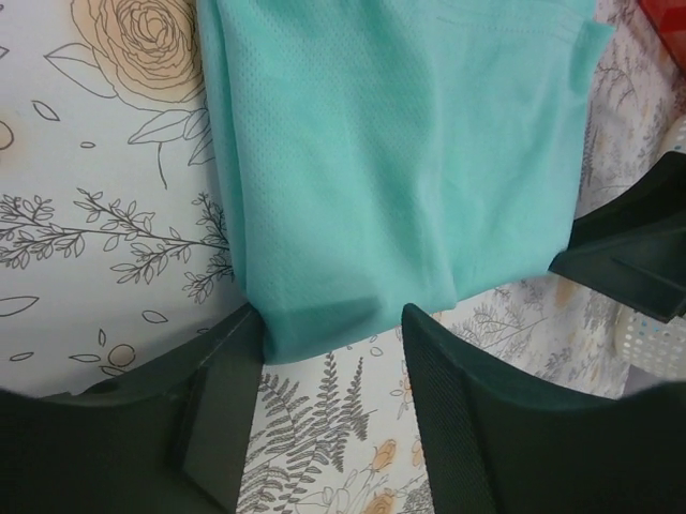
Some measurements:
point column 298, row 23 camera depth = 12.3 centimetres
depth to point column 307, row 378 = 17.7 centimetres
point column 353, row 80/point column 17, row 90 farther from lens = point column 353, row 80
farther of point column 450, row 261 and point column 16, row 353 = point column 450, row 261
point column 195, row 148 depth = 12.5 centimetres
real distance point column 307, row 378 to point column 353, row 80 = 11.7 centimetres
